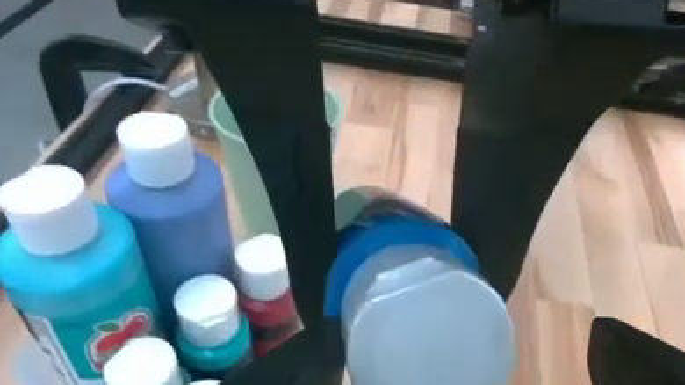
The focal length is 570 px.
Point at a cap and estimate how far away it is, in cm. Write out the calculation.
Pixel: (44, 203)
Edges: (29, 169), (70, 251)
Span in the image = sqrt((70 - 29)**2 + (251 - 169)**2) = 92 px
Physical span ~ 3.2 cm
Depth = focal length * physical span / span in the image = 570 * 3.2 / 92 = 19.8 cm
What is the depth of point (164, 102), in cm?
52.0
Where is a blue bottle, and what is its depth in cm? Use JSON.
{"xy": [67, 266], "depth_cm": 20.9}
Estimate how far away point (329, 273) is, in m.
0.109
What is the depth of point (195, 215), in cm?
24.4
